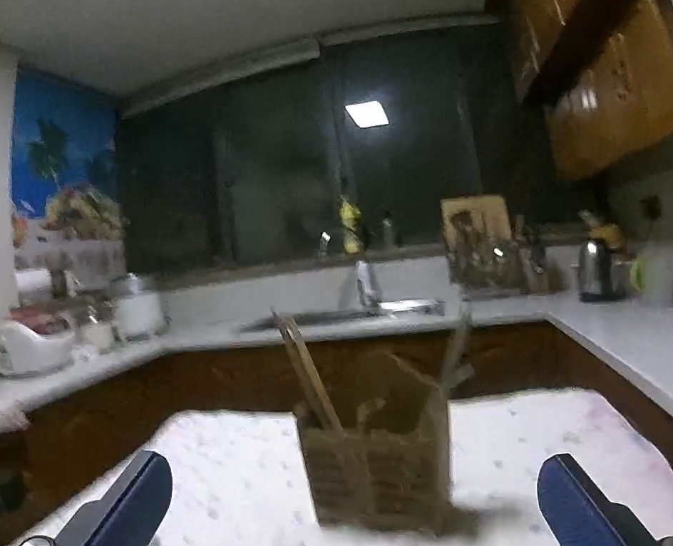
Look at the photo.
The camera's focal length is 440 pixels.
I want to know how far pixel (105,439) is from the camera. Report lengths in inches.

About 48.2 inches.

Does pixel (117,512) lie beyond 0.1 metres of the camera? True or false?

False.

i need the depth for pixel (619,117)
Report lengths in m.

About 1.067 metres.

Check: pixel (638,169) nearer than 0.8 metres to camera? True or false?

False.

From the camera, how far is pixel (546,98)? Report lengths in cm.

About 173.0 centimetres.

